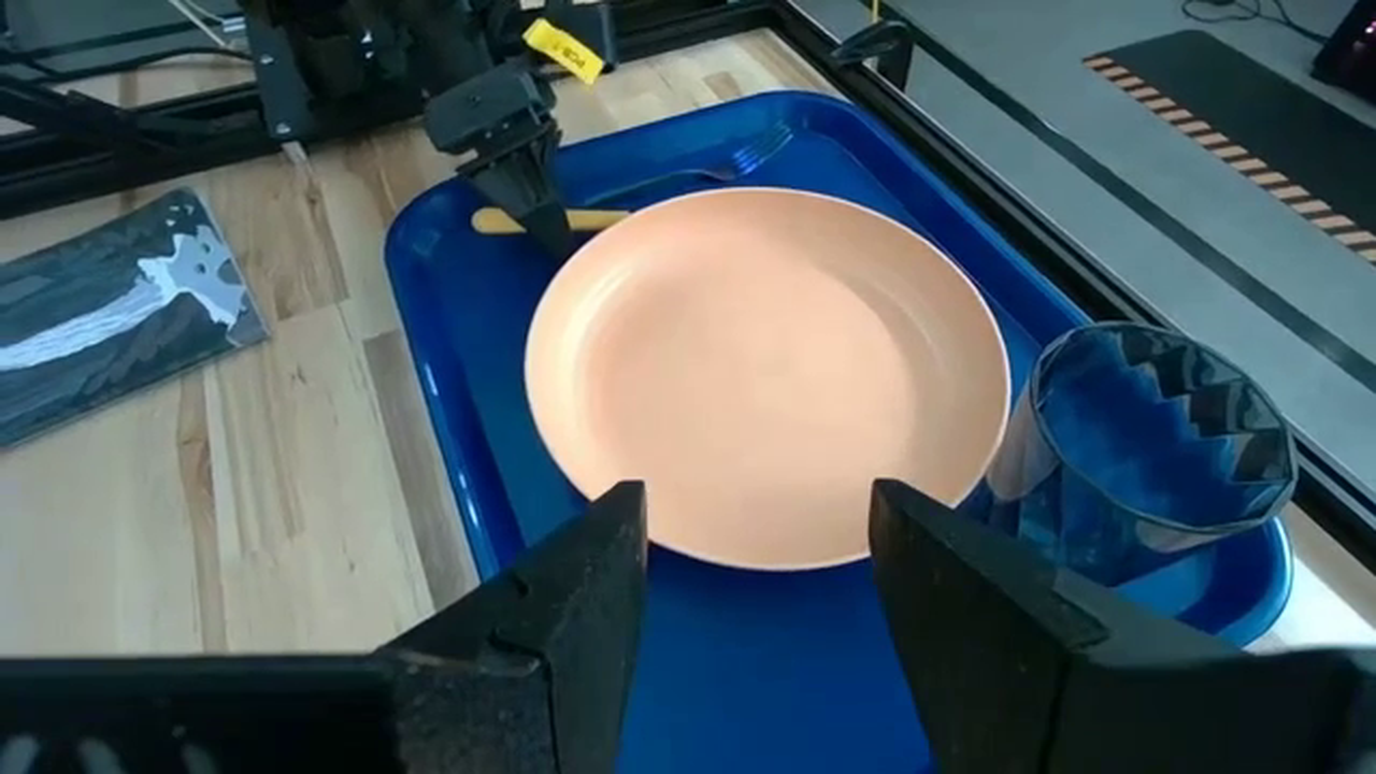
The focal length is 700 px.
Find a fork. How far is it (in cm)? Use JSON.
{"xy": [747, 160], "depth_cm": 51.4}
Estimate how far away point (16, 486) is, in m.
0.351
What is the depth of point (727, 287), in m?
0.425
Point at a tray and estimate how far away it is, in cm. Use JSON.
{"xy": [766, 691], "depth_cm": 29.9}
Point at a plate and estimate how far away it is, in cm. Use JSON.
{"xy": [766, 357], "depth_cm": 39.8}
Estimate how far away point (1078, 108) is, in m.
2.066
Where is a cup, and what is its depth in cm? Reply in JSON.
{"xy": [1144, 465], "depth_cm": 28.5}
